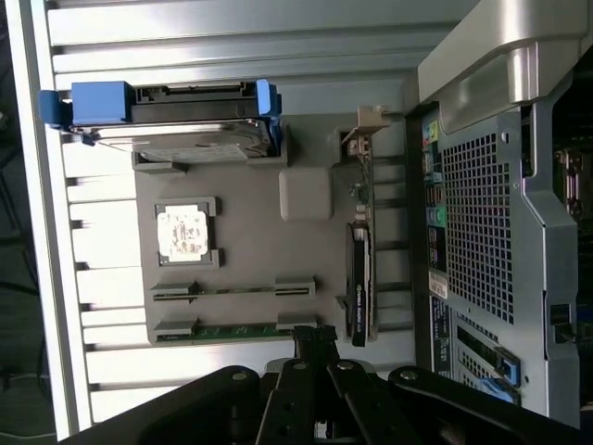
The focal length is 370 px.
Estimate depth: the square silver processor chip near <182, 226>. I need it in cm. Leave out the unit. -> 32.0
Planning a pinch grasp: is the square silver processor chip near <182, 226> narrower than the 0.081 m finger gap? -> yes
